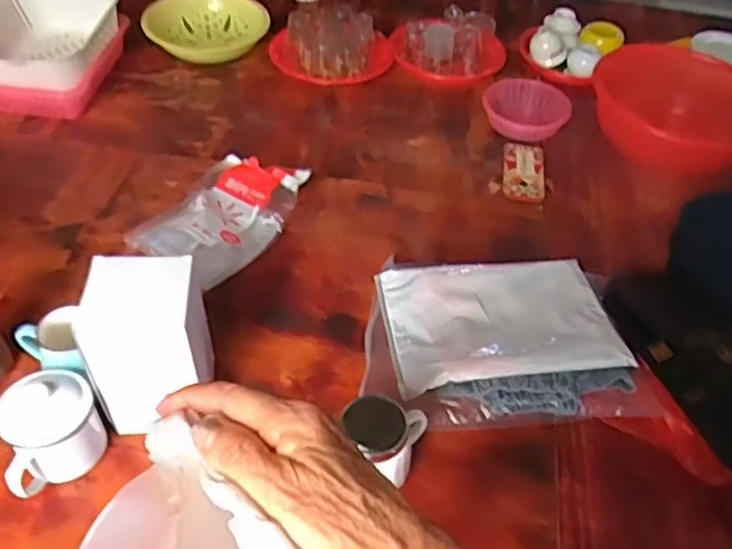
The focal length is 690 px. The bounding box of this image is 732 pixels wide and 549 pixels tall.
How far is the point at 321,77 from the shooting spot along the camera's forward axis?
141.5cm

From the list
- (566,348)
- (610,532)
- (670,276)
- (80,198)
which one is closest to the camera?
(610,532)

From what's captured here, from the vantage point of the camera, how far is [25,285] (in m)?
1.008

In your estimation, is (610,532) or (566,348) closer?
(610,532)

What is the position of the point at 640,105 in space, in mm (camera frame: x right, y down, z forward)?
(587, -361, 1437)

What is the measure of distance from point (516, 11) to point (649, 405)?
1115 millimetres

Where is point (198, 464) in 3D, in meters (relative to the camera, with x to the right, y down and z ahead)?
(-0.076, 0.086, 0.317)

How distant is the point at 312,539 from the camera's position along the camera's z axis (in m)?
0.294

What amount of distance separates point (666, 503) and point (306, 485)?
0.648 metres

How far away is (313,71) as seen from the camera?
4.654ft

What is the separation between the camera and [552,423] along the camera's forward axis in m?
0.860

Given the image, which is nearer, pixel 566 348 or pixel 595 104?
pixel 566 348

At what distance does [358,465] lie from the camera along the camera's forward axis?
12.31 inches

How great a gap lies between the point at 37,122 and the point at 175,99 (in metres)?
0.246

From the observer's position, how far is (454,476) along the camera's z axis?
80.9 cm

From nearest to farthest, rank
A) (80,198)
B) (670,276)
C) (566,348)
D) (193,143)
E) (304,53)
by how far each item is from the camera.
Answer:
(566,348) → (670,276) → (80,198) → (193,143) → (304,53)

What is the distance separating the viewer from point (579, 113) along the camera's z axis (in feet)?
4.290

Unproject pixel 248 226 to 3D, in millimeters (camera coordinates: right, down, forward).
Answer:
(-178, -73, 1059)

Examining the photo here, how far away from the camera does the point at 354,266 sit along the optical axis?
1038 mm

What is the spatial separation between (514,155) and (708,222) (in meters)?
0.360

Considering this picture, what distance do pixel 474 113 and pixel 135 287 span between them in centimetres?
79.3

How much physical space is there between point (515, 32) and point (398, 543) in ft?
5.150
